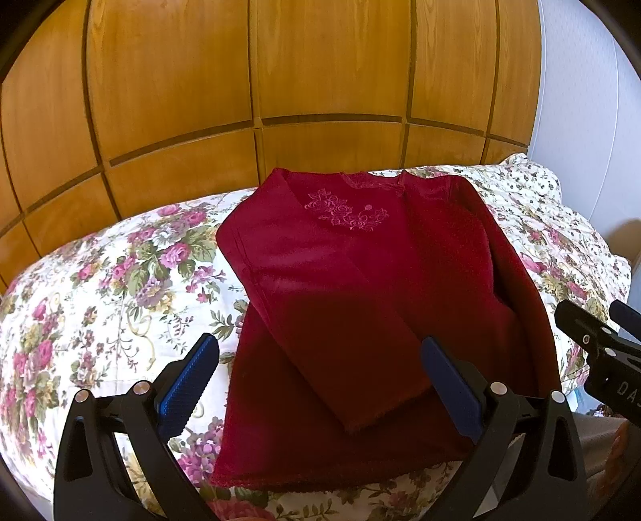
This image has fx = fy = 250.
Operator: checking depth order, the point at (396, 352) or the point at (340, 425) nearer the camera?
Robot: point at (340, 425)
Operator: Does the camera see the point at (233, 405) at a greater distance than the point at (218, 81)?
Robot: nope
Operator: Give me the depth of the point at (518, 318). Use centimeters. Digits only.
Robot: 18.6
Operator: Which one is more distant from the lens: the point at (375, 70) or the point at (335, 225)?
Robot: point at (375, 70)
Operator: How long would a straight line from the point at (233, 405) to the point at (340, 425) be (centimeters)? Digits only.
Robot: 8.6
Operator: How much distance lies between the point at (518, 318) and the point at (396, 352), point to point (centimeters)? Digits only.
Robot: 13.6
